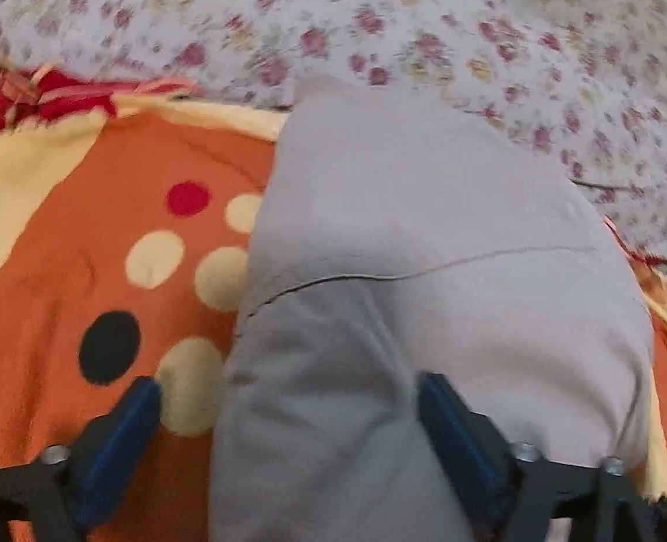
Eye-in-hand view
What distance is the surface at (169, 77) from the camera at?
approx. 0.276 m
Report the point-to-point distance between the surface at (99, 11) and the surface at (361, 395).
approx. 0.408 m
Distance of the surface at (554, 58) from the lens?
approx. 0.316 m
depth from camera for the surface at (126, 289)
approx. 0.139 m
